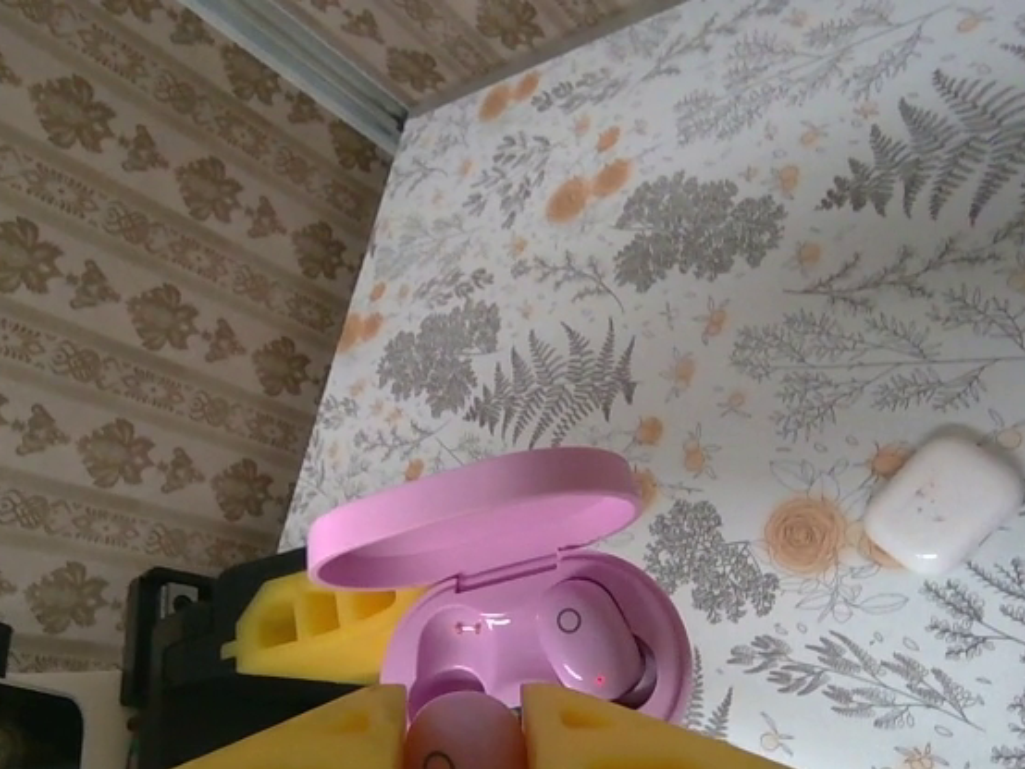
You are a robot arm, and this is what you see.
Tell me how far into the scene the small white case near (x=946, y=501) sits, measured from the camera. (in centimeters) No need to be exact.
31 cm
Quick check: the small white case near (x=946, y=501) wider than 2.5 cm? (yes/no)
yes
